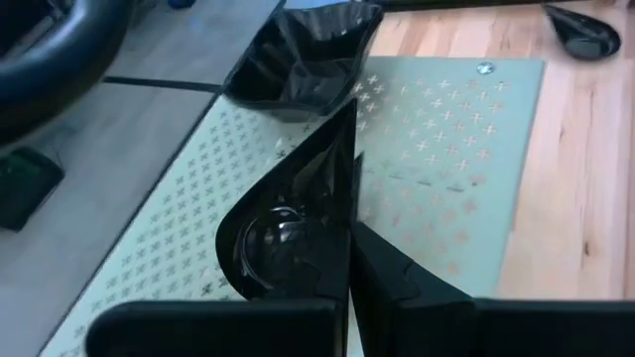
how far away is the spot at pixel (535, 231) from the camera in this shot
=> 0.28 m
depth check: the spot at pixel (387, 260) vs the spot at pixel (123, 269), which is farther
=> the spot at pixel (123, 269)
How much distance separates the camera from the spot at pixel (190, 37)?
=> 2.52 m
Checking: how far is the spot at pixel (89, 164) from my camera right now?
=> 2.04 m
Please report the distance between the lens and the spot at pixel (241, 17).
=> 2.42 m
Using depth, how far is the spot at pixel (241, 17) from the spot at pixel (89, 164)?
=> 1.48 m
